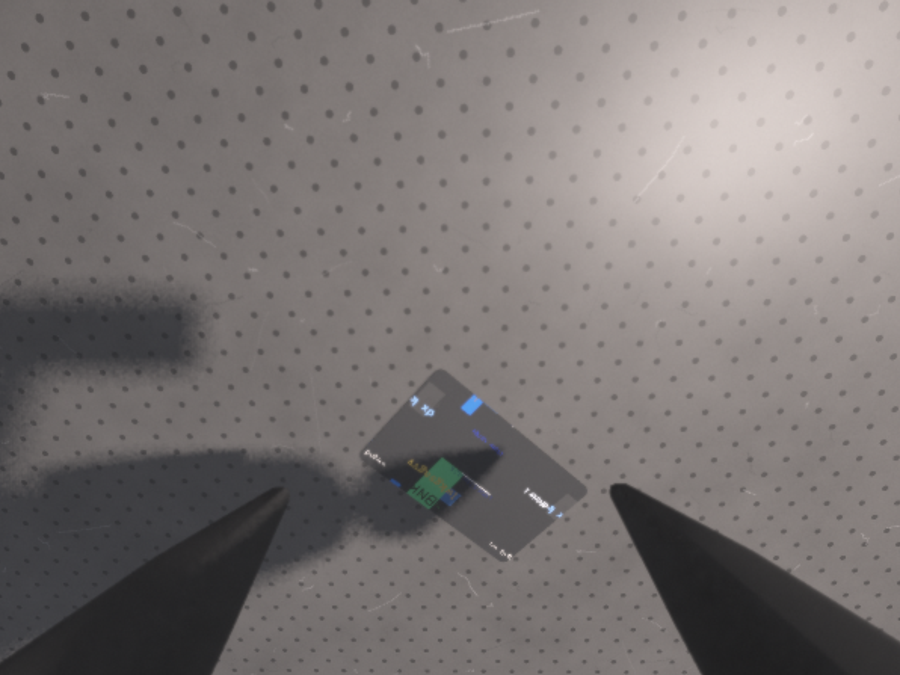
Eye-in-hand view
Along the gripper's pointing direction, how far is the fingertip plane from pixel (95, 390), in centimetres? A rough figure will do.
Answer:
approximately 5 centimetres
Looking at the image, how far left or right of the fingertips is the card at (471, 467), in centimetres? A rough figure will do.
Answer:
right 1 centimetre
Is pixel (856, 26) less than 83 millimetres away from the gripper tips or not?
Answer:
no
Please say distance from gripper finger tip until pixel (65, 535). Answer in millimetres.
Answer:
approximately 197 millimetres
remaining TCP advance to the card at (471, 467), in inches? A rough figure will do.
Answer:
approximately 2 inches
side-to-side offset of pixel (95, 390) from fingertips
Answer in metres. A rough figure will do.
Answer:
left 0.14 metres
